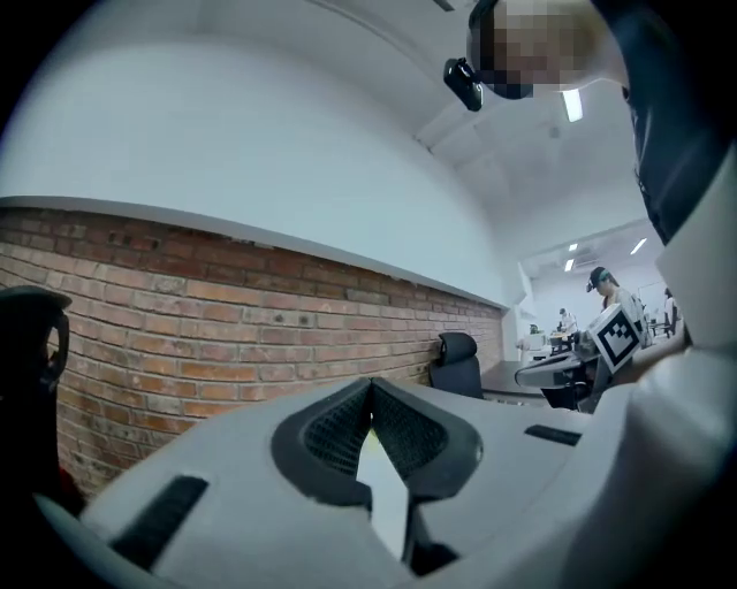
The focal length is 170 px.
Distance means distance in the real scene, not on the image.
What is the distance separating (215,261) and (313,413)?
608 mm

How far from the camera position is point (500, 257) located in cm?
213.3

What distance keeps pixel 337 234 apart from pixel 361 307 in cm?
31.9

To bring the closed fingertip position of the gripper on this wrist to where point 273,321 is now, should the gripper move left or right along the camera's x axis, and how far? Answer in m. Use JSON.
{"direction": "left", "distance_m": 0.314}

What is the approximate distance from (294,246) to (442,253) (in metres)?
0.831

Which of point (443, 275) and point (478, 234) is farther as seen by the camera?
point (478, 234)

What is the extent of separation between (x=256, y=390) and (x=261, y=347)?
0.447ft

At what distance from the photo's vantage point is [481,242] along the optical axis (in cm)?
162.0

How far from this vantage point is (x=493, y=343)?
5.505 feet

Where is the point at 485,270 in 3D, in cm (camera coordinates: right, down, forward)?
(113.0, -22.8, 148.4)

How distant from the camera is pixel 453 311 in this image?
120.8cm

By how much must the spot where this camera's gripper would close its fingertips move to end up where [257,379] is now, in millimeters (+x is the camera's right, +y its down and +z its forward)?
(-349, 208, 345)

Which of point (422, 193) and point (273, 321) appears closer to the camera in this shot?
point (273, 321)

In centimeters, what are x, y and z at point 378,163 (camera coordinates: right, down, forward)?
(5.6, -69.4, 79.5)

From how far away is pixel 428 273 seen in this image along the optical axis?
0.849 meters

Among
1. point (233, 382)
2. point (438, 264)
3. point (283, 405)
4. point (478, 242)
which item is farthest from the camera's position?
point (478, 242)

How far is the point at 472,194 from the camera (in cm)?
193.4

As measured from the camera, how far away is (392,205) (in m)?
0.782

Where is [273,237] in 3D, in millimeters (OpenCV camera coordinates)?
(-282, -171, 472)

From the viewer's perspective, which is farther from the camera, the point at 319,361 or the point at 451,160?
the point at 451,160

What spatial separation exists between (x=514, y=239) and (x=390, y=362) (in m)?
2.621

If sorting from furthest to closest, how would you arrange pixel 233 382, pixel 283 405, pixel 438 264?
1. pixel 438 264
2. pixel 233 382
3. pixel 283 405

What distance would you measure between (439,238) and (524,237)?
2069 mm

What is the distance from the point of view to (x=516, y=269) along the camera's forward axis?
1972 millimetres

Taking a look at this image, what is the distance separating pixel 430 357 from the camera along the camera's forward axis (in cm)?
94.9

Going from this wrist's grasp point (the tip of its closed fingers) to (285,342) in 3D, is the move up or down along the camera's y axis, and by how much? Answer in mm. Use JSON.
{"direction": "down", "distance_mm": 104}

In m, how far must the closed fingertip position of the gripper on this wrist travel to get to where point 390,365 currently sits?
0.721
